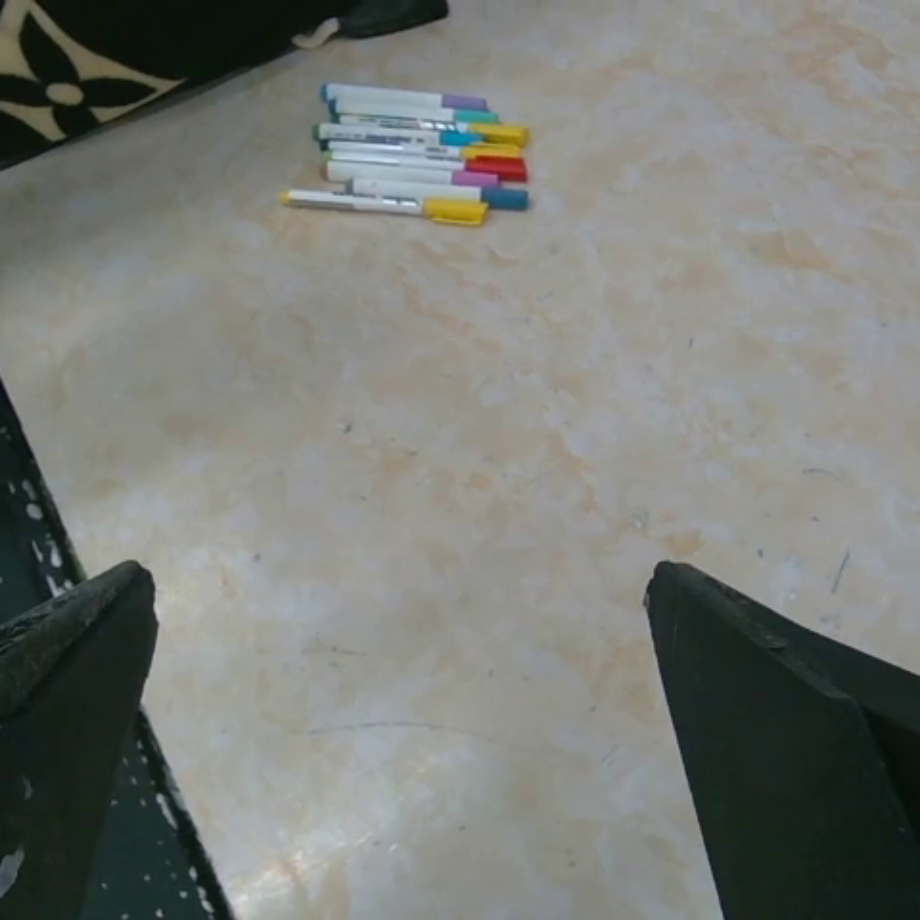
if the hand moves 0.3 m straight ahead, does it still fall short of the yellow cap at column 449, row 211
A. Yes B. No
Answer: A
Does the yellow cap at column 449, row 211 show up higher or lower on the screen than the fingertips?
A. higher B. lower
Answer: A
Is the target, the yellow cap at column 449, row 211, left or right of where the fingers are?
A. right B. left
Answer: A
